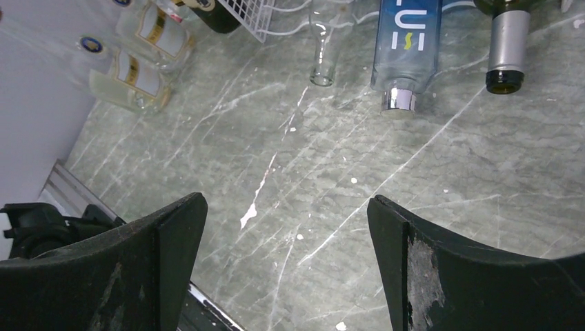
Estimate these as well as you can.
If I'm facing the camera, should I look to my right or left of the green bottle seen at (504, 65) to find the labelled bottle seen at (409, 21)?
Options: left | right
right
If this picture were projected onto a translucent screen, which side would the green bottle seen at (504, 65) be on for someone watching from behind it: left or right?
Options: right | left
left
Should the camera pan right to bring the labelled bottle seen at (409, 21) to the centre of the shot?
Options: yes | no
yes
